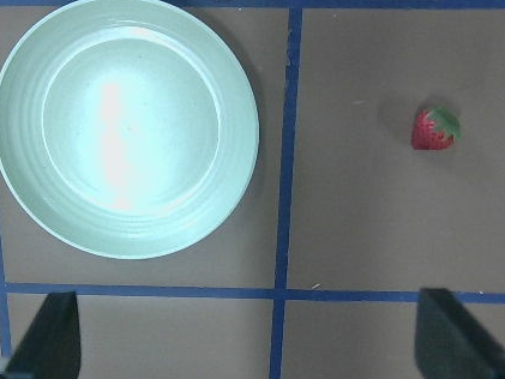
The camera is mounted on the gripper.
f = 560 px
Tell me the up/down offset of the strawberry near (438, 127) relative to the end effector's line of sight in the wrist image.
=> The strawberry near (438, 127) is 0.015 meters up.
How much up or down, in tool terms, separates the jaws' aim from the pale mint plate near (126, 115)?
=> Estimate: 0.020 meters up.
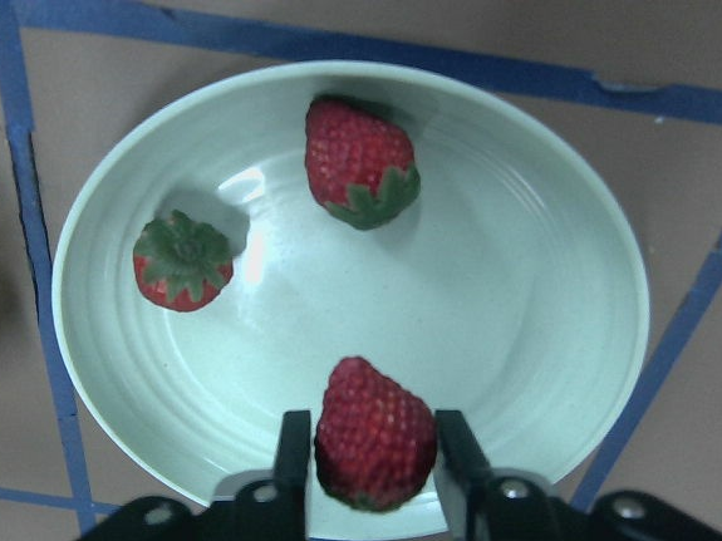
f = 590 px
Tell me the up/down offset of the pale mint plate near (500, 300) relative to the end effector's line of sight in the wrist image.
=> The pale mint plate near (500, 300) is 0.028 meters up.
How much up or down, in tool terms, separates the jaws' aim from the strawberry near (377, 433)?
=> Estimate: 0.013 meters up.
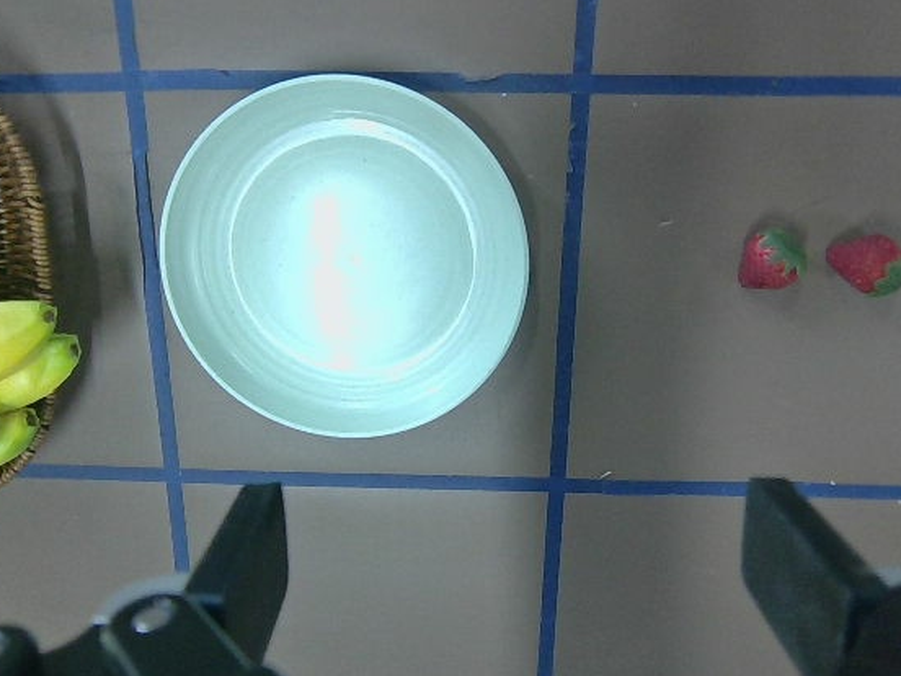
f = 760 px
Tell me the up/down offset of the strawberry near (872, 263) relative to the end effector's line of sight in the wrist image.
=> The strawberry near (872, 263) is 0.014 meters up.
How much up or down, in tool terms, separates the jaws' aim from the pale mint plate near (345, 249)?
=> Estimate: 0.017 meters up.
